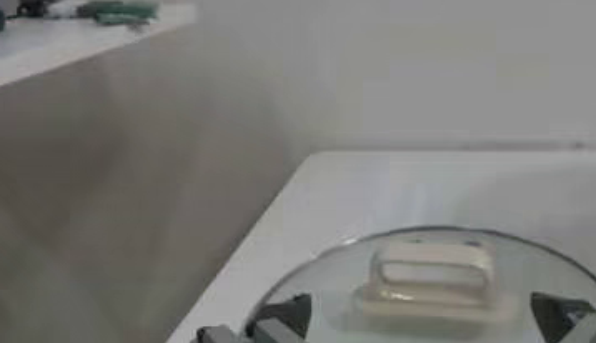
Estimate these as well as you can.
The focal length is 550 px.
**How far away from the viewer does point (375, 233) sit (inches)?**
It's 20.6 inches away.

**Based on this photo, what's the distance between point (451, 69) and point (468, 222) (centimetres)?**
Straight line: 22.5 centimetres.

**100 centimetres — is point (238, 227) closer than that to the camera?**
yep

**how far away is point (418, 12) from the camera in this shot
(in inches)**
About 25.4 inches from the camera.

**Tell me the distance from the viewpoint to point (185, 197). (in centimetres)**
Around 86.5 centimetres.

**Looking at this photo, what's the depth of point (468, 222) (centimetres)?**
It's about 52.2 centimetres away.

